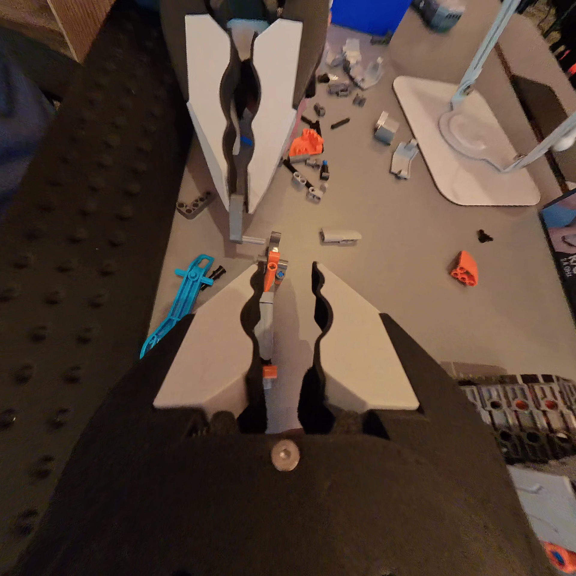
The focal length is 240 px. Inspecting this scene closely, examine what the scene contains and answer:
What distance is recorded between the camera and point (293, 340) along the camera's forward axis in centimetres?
19.1

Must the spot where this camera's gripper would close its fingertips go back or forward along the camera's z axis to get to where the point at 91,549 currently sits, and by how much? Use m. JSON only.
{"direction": "back", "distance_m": 0.114}

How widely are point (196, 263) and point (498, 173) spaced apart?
401mm

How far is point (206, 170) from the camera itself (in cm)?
22.7

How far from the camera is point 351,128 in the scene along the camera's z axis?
0.295 m

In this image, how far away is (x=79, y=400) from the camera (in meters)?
0.132

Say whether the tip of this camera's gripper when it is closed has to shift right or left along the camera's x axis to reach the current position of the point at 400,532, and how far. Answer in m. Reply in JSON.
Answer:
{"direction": "right", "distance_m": 0.018}

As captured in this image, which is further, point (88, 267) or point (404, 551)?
point (88, 267)

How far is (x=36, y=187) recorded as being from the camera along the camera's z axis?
16.6 cm

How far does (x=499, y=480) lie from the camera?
4.9cm

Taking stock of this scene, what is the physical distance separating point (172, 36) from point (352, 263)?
0.639 ft

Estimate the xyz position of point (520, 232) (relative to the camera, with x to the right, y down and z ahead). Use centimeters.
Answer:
(28.6, -6.8, 29.7)

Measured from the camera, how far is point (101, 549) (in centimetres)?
3.8

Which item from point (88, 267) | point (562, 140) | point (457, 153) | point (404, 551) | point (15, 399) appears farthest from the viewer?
point (457, 153)

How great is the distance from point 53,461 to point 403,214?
32.8 centimetres

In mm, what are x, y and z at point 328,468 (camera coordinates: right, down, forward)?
(8, 35, 47)

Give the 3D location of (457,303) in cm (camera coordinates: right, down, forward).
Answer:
(16.7, 1.5, 23.8)

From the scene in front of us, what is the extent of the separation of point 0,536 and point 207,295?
14.8 cm

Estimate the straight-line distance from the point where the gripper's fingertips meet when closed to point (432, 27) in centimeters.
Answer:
60.4

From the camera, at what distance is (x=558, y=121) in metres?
0.421

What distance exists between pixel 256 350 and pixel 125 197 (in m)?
0.173

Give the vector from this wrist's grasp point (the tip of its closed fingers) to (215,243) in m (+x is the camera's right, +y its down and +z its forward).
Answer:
(-0.062, -0.023, 0.052)

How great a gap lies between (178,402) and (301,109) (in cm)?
23.3

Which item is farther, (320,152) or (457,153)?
(457,153)

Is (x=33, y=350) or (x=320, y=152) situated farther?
(x=320, y=152)

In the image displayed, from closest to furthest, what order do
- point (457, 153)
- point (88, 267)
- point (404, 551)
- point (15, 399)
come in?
point (404, 551) → point (15, 399) → point (88, 267) → point (457, 153)

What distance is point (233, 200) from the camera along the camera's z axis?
148mm
